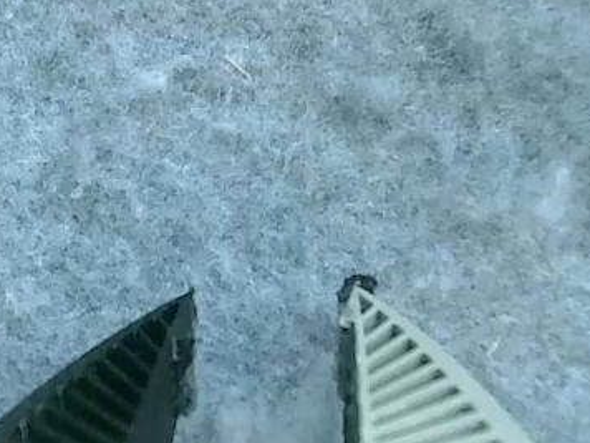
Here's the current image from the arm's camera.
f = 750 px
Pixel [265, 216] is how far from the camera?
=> 13.4 cm
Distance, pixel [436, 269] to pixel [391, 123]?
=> 2.7 cm
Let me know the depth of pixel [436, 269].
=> 13.4 cm
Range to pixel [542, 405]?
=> 13.3 cm
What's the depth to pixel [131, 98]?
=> 13.5 cm
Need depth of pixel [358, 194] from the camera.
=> 13.4 cm
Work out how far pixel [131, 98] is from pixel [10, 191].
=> 2.9 cm
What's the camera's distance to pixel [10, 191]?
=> 13.5 cm
